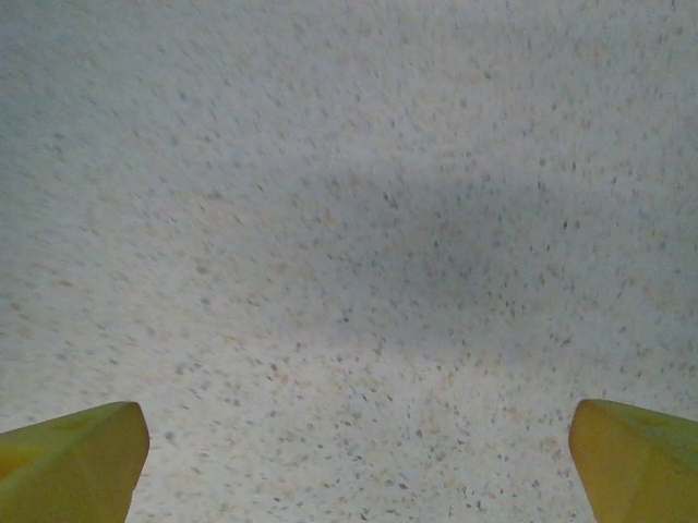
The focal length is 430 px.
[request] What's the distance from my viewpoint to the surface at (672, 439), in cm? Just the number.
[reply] 7.1
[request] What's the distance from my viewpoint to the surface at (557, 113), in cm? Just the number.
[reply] 25.4
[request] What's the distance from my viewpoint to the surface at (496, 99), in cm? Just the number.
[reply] 25.8
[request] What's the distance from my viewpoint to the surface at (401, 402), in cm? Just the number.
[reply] 20.7
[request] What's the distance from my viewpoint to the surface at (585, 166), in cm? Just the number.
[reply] 24.3
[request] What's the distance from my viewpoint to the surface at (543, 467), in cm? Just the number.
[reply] 19.6
